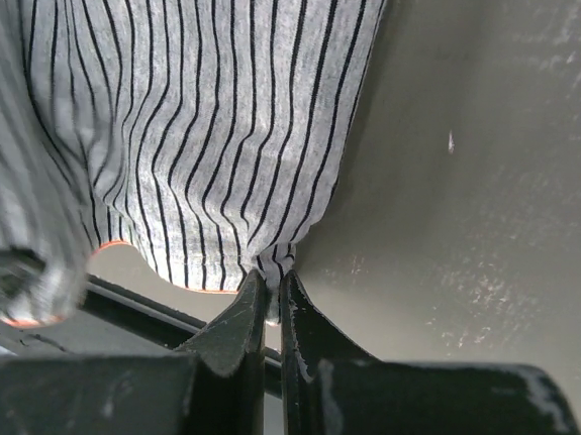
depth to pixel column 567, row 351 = 4.9 inches
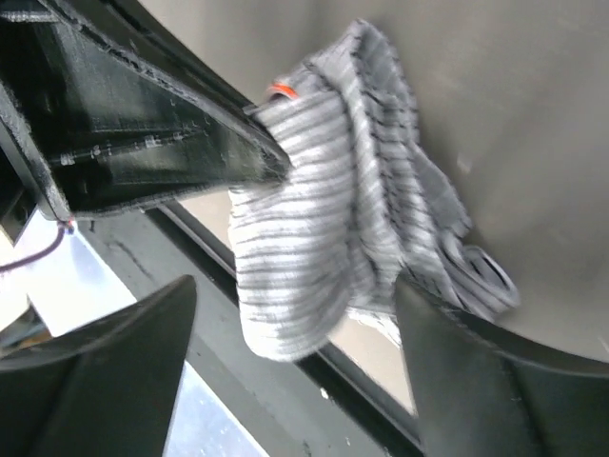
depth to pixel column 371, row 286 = 5.9 inches
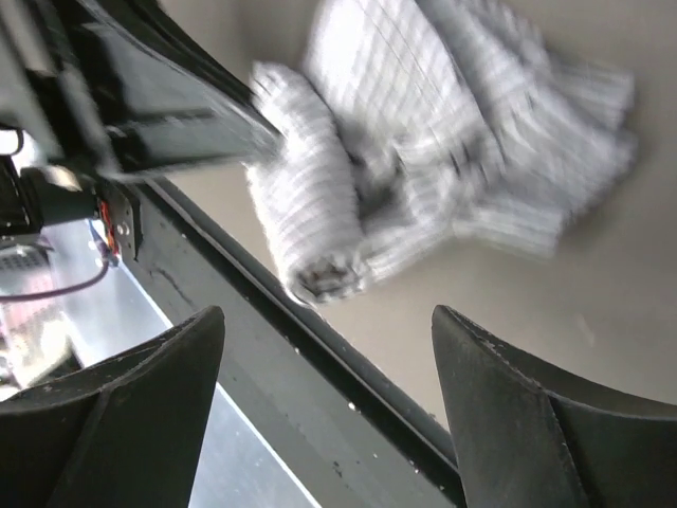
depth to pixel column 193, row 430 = 4.5 inches
